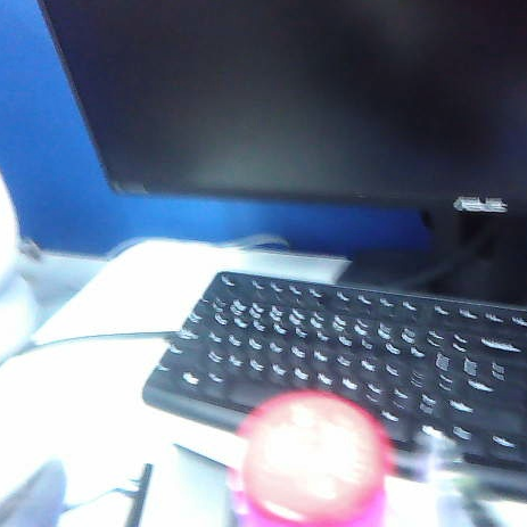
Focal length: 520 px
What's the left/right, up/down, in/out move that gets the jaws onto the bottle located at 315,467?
Right by 1.3 centimetres, then down by 1.1 centimetres, then forward by 0.5 centimetres.

